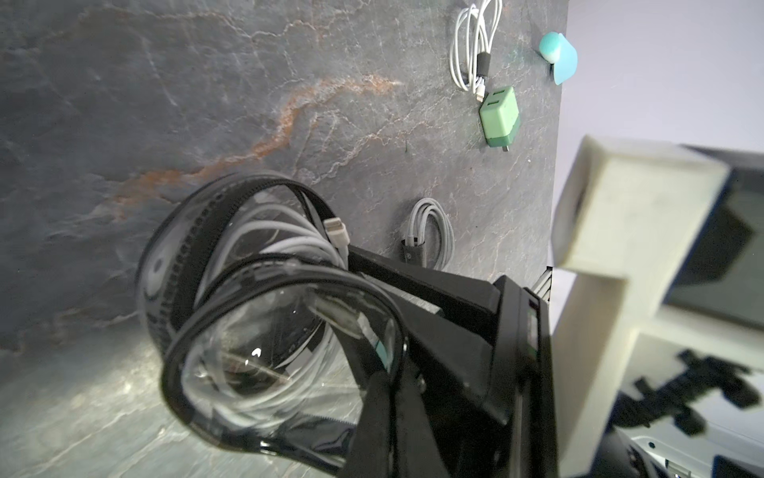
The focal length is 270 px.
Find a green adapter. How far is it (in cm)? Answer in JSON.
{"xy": [499, 113], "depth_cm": 27.8}
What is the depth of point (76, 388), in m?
0.096
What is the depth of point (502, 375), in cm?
8.4
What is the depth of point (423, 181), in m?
0.233
